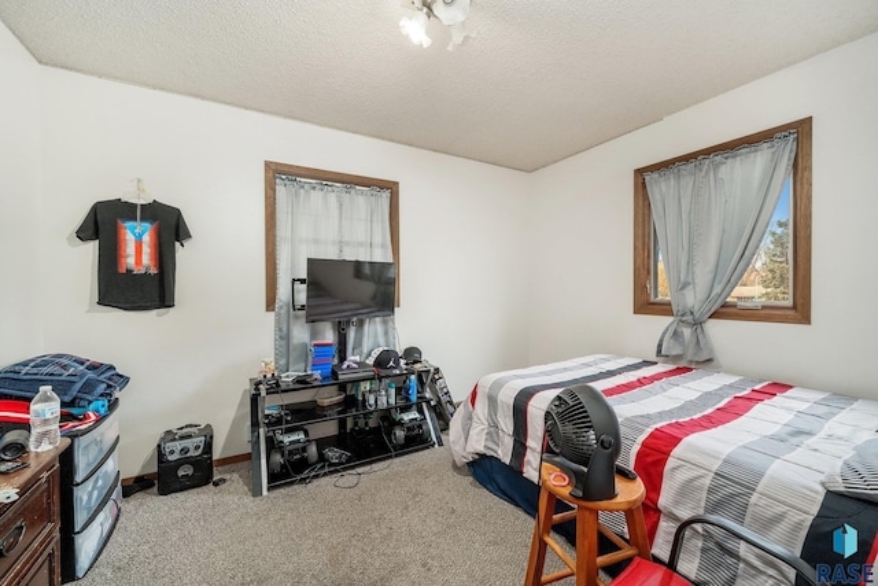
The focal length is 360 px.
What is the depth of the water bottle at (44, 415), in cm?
144.2
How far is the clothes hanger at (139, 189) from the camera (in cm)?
228.5
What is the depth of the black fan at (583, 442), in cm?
108.4
